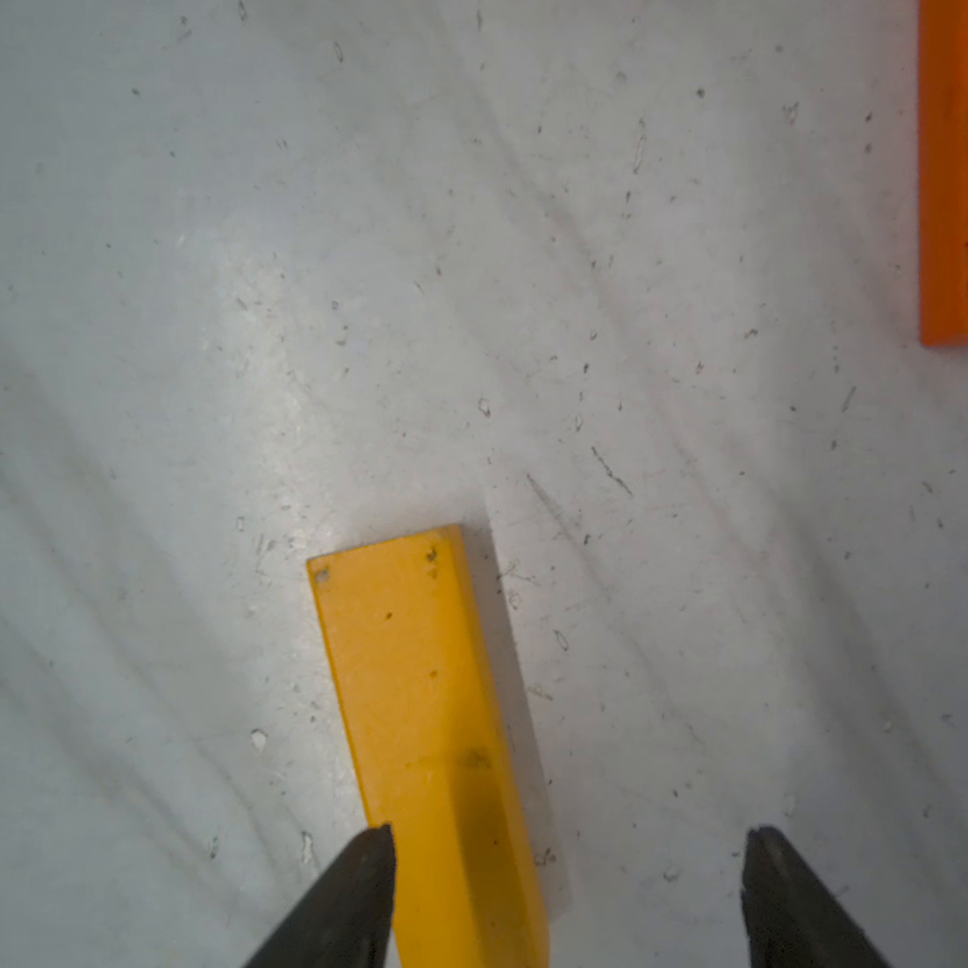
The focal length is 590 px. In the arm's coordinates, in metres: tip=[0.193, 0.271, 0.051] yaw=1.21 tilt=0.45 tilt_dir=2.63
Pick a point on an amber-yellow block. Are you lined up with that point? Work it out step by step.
Amber-yellow block: at (428, 756)
Where the gripper would land: (557, 761)
Error right in the image ≈ -0.027 m
Error up in the image ≈ 0.006 m
Image right, in the arm's axes = (cos(yaw), sin(yaw)) = (cos(1.21), sin(1.21)) = (0.353, 0.936)
Image up, in the arm's axes = (-sin(yaw), cos(yaw)) = (-0.936, 0.353)
Move = error right × image right + error up × image up = -0.027 × (0.353, 0.936) + 0.006 × (-0.936, 0.353) = (-0.015, -0.023) m
New position = tip + move = (0.193, 0.271) + (-0.015, -0.023) = (0.178, 0.248) m
Length of the move = √((-0.015)² + (-0.023)²) = 0.027 m
Lined up (within 0.02 m)? 0.027 ≥ 0.02, so no
